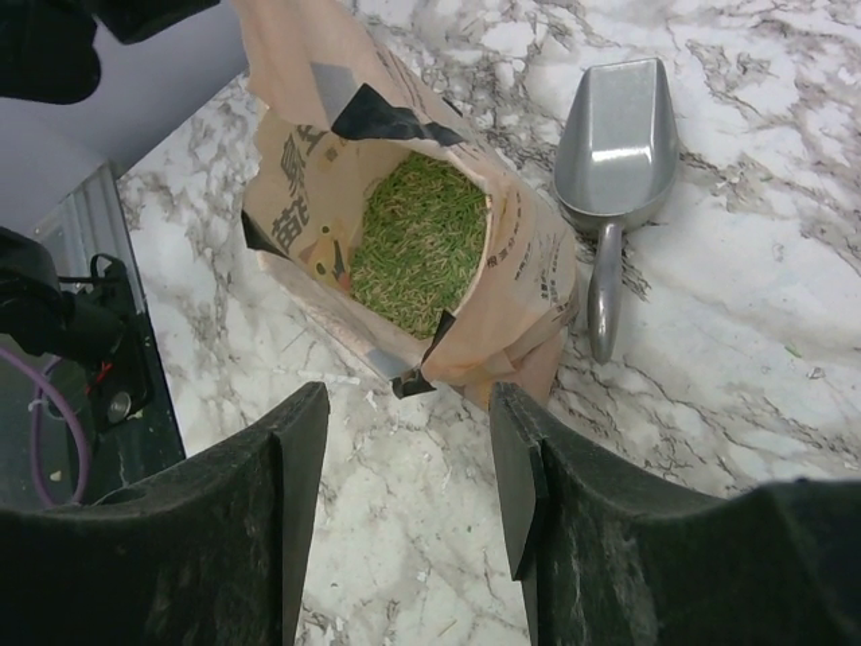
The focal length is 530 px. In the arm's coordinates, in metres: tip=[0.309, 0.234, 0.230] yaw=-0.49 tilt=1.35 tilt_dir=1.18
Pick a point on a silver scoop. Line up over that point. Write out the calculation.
Silver scoop: pixel (619, 148)
Where the gripper would land: (552, 490)
Offset right in the picture ≈ 0.080 m
Offset up in the picture ≈ 0.240 m
Picture right, in the arm's axes = (cos(yaw), sin(yaw)) = (cos(-0.49), sin(-0.49)) = (0.882, -0.471)
Picture up, in the arm's axes = (-sin(yaw), cos(yaw)) = (0.471, 0.882)
Move = offset right × picture right + offset up × picture up = 0.080 × (0.882, -0.471) + 0.240 × (0.471, 0.882) = (0.184, 0.174) m
Goal = tip + move = (0.309, 0.234) + (0.184, 0.174) = (0.493, 0.408) m
Length of the move = √(0.184² + 0.174²) = 0.253 m
Lined up before the move (within 0.02 m)? 0.253 ≥ 0.02, so no
